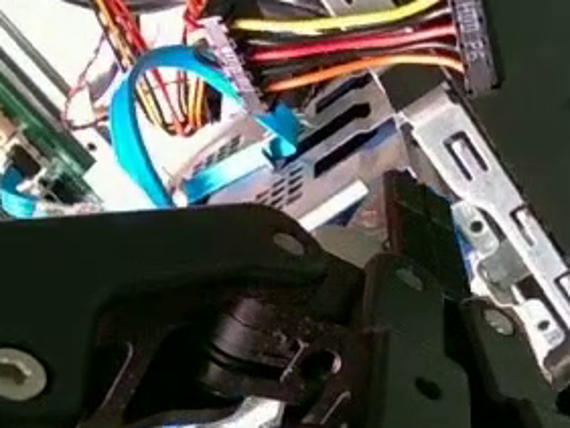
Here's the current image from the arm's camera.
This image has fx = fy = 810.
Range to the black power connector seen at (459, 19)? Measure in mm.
It's about 141 millimeters away.

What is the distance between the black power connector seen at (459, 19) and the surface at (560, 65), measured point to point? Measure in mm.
About 31 millimeters.

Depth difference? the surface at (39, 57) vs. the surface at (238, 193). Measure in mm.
72 millimeters.

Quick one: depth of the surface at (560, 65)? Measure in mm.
It's about 159 millimeters away.

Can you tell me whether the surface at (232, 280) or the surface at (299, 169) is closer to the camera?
The surface at (232, 280) is closer.

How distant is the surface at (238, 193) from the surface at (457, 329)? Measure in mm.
approx 147 millimeters

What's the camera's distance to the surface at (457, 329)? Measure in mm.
Depth: 123 millimeters.

